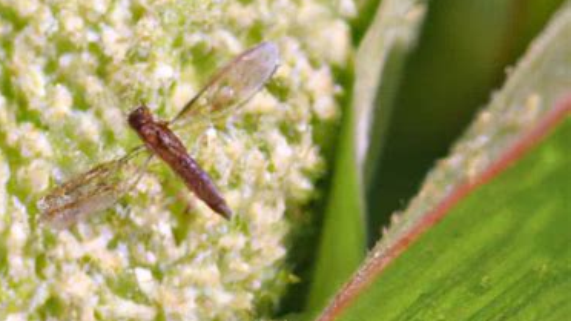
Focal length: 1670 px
the fly located at x=165, y=143 camera range:
2.8 in
the fly located at x=165, y=143 measured length:
0.5 in
